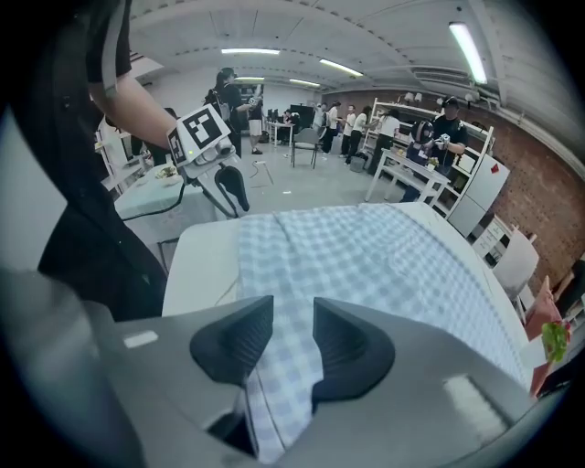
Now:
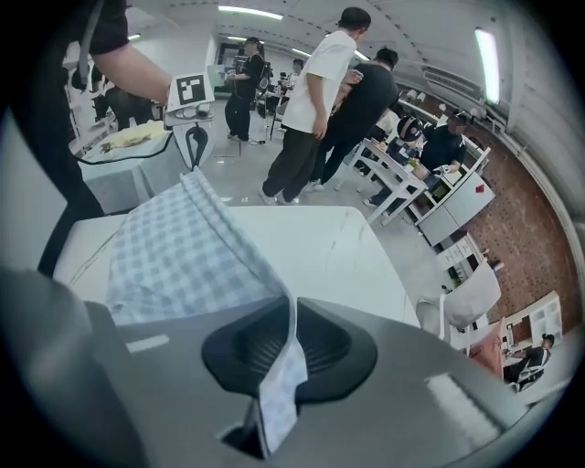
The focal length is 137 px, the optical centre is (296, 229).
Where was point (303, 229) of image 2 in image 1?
[412, 216]
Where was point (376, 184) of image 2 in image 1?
[398, 189]
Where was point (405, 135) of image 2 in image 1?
[420, 139]
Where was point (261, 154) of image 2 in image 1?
[291, 180]
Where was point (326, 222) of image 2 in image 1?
[418, 211]
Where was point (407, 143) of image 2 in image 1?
[423, 145]
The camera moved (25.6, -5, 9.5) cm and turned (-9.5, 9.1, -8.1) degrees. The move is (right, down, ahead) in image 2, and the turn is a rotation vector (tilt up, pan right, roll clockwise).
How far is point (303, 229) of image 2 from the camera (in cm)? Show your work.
In image 1: (412, 216)
Lens distortion: too large to triangulate
Depth ≈ 25.3 cm
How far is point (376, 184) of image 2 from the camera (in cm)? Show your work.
In image 1: (398, 189)
Lens distortion: too large to triangulate
Depth ≈ 269.8 cm
